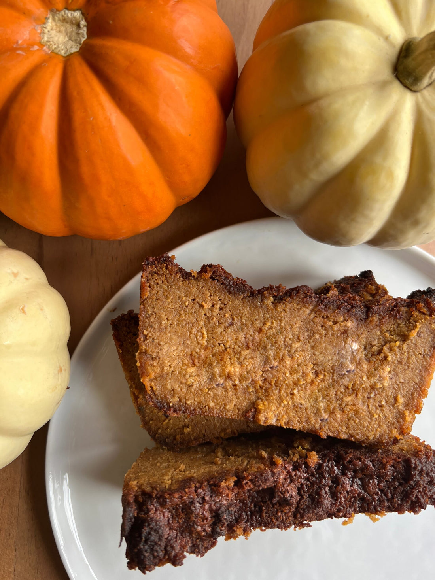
Of pixel (127, 46) and the bread slice at (156, 418), the shallower in depth is pixel (127, 46).
The range from the camera to the pumpkin stem at (64, 31) is 21.9cm.
The distance from the bread slice at (156, 418) to pixel (127, 46) is 13.4cm.
The distance between the camera and pixel (401, 229) comes out to 23.0cm.
